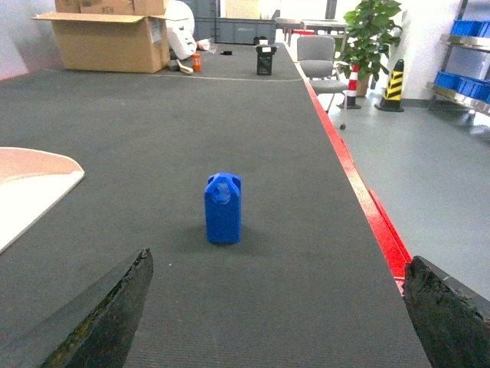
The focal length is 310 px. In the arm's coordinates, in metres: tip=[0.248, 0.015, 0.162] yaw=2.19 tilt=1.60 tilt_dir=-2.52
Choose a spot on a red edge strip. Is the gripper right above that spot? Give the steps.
Red edge strip: pixel (396, 256)
Where the gripper would land: below the picture
Offset right in the picture ≈ 0.187 m
Offset up in the picture ≈ 0.246 m
Picture right, in the arm's axes = (cos(yaw), sin(yaw)) = (cos(2.19), sin(2.19)) = (-0.580, 0.814)
Picture up, in the arm's axes = (-sin(yaw), cos(yaw)) = (-0.814, -0.580)
Move = offset right * picture right + offset up * picture up = 0.187 * (-0.580, 0.814) + 0.246 * (-0.814, -0.580) = (-0.309, 0.010) m
New position = tip + move = (0.248, 0.015) + (-0.309, 0.010) = (-0.061, 0.025) m
Distance to move = sqrt((-0.309)^2 + 0.010^2) = 0.309 m
Lined up (within 0.02 m)? 0.309 >= 0.02, so no
